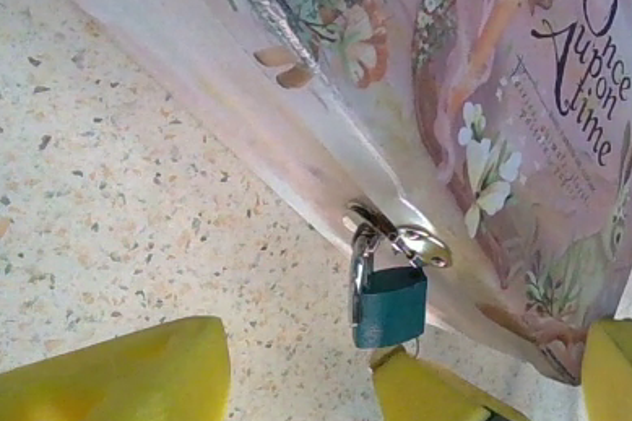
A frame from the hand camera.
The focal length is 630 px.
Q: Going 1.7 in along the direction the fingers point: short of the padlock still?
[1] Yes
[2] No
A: 1
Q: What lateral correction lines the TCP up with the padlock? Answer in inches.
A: 0.2 in to the left.
